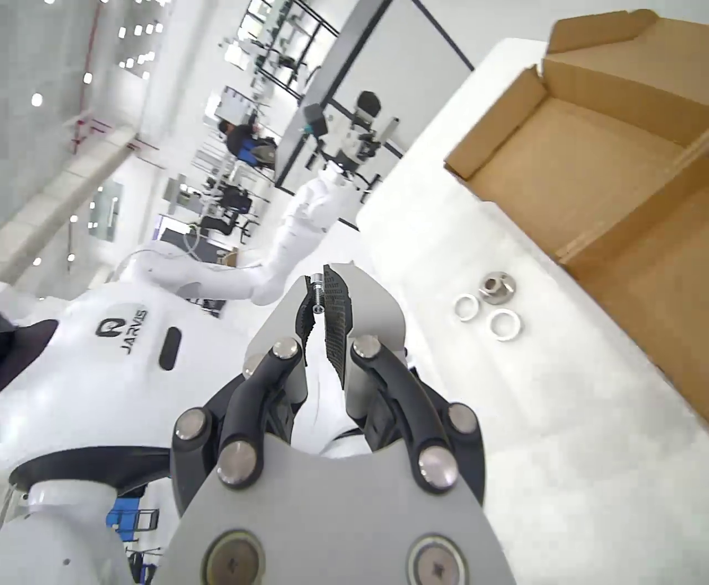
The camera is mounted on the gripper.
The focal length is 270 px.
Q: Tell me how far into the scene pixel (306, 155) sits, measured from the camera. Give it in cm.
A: 93.8cm
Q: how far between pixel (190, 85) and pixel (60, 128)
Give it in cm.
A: 233.2cm
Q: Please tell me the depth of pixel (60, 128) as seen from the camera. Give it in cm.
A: 426.8cm
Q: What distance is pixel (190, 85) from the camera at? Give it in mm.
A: 4823mm
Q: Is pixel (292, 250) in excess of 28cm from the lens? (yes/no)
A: Yes
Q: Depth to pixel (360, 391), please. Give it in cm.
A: 8.7cm
